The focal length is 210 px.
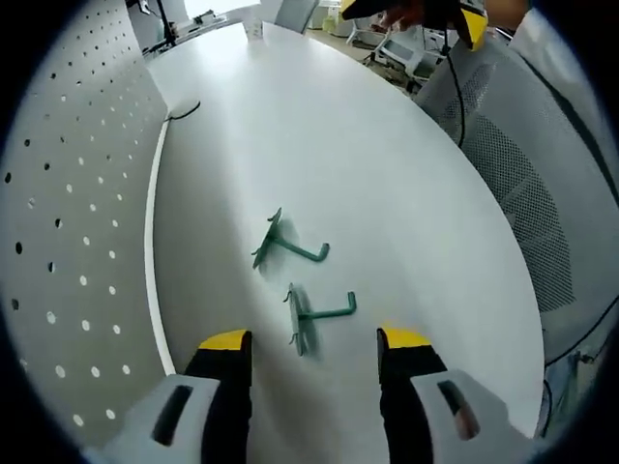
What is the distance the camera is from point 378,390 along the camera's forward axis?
104mm

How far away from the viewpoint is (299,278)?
0.135m

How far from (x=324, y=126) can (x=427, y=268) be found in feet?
0.555

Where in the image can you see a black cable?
[185, 115]

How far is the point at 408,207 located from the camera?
156 millimetres

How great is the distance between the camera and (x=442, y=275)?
133 millimetres

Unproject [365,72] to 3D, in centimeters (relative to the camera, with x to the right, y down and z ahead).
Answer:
(9.1, -28.1, 26.1)

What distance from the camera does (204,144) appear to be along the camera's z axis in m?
0.190

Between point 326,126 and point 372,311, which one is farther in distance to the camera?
point 326,126

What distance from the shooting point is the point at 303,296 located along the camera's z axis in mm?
130

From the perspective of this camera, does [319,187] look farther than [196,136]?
No

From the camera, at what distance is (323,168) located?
0.559ft

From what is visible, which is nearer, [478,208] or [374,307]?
[374,307]

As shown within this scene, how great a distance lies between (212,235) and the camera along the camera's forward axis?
148 mm

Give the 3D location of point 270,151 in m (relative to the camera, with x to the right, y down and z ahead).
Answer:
(-0.040, -0.081, 0.180)

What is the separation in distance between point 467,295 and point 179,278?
231mm

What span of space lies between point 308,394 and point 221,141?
0.799 ft

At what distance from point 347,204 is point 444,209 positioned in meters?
0.091
